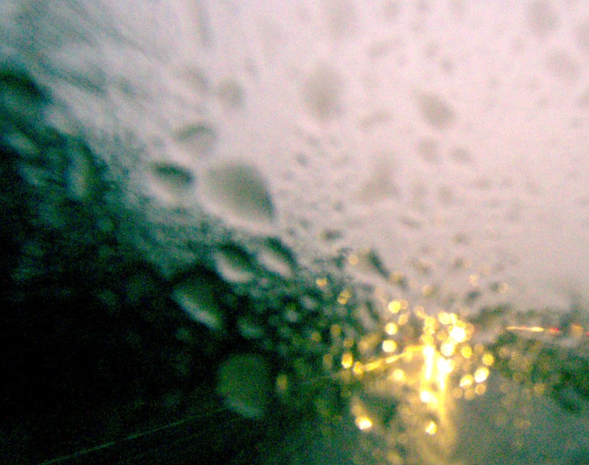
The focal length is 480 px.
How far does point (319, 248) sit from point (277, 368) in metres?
35.5

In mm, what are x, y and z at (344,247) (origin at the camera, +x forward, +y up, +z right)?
(62779, -1602, 6203)

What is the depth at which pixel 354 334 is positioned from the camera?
67.2 metres

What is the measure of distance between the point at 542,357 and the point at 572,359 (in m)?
7.90

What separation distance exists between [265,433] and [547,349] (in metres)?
32.9

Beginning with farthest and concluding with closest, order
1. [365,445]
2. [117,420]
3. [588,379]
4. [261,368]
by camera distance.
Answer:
1. [261,368]
2. [588,379]
3. [117,420]
4. [365,445]

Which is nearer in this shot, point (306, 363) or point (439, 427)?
point (439, 427)

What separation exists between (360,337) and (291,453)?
214 feet

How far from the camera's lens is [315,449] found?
296 inches

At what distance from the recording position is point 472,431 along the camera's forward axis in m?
8.41

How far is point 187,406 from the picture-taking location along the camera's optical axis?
14.5 m

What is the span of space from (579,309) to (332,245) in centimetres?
4010

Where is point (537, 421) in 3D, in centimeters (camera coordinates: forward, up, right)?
(900, -392, 512)

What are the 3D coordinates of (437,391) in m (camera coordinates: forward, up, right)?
(3.05, -1.04, 0.93)

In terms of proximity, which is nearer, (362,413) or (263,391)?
(362,413)

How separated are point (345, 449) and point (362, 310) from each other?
201 ft

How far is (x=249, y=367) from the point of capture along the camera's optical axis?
22526mm

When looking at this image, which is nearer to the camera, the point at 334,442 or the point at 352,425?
the point at 334,442

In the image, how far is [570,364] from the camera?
931 inches

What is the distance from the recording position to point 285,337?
29067mm

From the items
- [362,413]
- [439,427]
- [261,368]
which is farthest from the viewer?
[261,368]

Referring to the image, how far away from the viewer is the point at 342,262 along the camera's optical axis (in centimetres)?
6350

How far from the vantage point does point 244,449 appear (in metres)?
7.40
